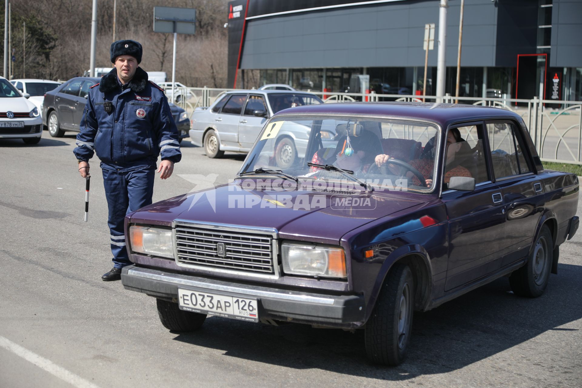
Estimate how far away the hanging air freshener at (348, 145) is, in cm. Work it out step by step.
Edge pixels: (348, 135), (347, 156)
True size ~ 15.4 cm
Size in the image = sqrt((348 - 347)**2 + (156 - 135)**2) = 21 px
Focal length ~ 640 px
Depth = focal length * true size / size in the image = 640 * 15.4 / 21 = 469.3 cm
